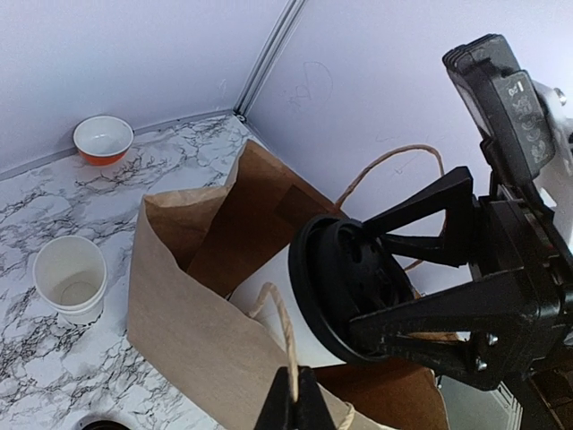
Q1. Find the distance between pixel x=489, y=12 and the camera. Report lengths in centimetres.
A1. 40.0 cm

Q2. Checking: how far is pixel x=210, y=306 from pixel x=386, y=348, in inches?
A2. 3.8 in

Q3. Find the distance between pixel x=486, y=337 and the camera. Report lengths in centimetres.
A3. 9.6 cm

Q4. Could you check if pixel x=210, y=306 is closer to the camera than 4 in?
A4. nope

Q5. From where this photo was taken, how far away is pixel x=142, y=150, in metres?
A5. 0.571 m

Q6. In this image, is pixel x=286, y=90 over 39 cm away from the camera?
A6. yep

